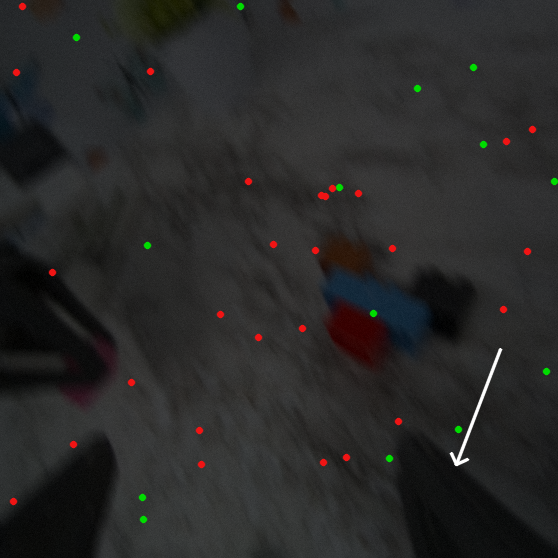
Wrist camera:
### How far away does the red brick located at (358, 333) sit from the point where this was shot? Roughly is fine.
184 millimetres

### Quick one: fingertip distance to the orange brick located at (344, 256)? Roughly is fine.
152 millimetres

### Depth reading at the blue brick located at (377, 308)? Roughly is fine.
186 millimetres

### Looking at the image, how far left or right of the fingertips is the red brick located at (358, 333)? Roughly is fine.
64 millimetres right

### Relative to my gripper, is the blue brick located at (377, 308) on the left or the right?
Right

